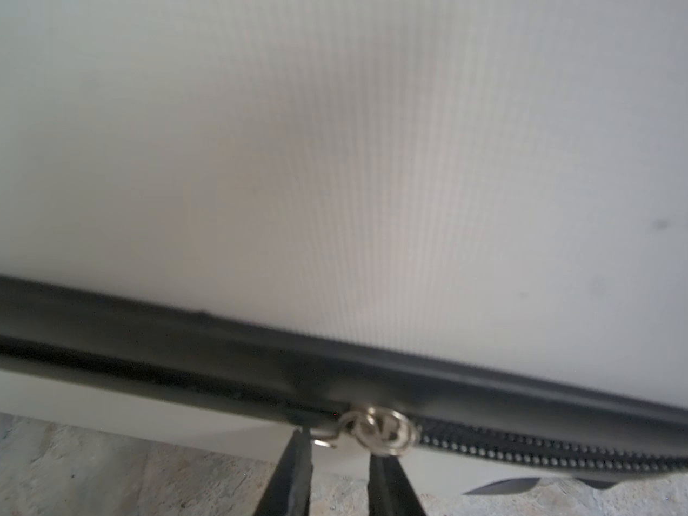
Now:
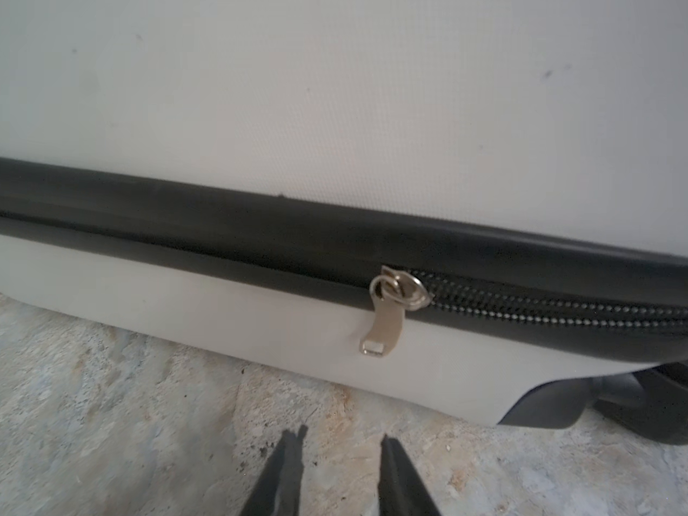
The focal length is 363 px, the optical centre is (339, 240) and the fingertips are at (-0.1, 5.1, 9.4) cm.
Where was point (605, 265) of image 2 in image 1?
[640, 422]
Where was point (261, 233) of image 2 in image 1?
[174, 356]
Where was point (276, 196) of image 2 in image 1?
[194, 313]
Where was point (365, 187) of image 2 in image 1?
[340, 314]
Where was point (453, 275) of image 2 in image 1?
[451, 419]
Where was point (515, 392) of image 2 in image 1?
[482, 480]
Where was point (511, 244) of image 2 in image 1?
[533, 395]
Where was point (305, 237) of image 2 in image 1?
[243, 366]
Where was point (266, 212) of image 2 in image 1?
[182, 334]
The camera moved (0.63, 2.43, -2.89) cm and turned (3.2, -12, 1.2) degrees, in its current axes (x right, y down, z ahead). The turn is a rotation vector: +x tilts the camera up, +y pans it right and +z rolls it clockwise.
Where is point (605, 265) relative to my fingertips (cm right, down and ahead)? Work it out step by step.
Same point in image 1: (640, 422)
Lens distortion: small
With the camera's turn undone = (640, 422) rotated by (-3.2, 12, -1.2) degrees = (819, 489)
Shift in y = 489 − 265 = 224 px
Pixels from centre = 489 − 240 = 249 px
Depth = (focal length × move down − pixels from centre × move ahead) / shift = (363 × 2.43 − 249 × (-2.89)) / 224 = (882.09 − (-719.61)) / 224 = 1601.7 / 224 = 7.2 cm
Right of the camera = (x − centre x) × depth / focal length = (605 − 339) × 7.2 / 363 = 5.3 cm
Down from the camera = (y − centre y) × depth / focal length = (265 − 240) × 7.2 / 363 = 0.5 cm
Offset = (right, down, depth) − fingertips = (5.3, 0.5, 7.2) − (-0.1, 5.1, 9.4) = (5.4, -4.6, -2.2) cm
Between the fingers? no
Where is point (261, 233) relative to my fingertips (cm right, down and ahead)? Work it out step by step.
Same point in image 1: (174, 356)
Lens distortion: small
With the camera's turn undone = (174, 356) rotated by (-3.2, 12, -1.2) degrees = (259, 373)
Shift in y = 373 − 233 = 140 px
Pixels from centre = 373 − 240 = 133 px
Depth = (focal length × move down − pixels from centre × move ahead) / shift = (363 × 2.43 − 133 × (-2.89)) / 140 = (882.09 − (-384.37)) / 140 = 1266.46 / 140 = 9.0 cm
Right of the camera = (x − centre x) × depth / focal length = (261 − 339) × 9.0 / 363 = -1.9 cm
Down from the camera = (y − centre y) × depth / focal length = (233 − 240) × 9.0 / 363 = -0.2 cm
Offset = (right, down, depth) − fingertips = (-1.9, -0.2, 9.0) − (-0.1, 5.1, 9.4) = (-1.8, -5.3, -0.4) cm
Between the fingers? no
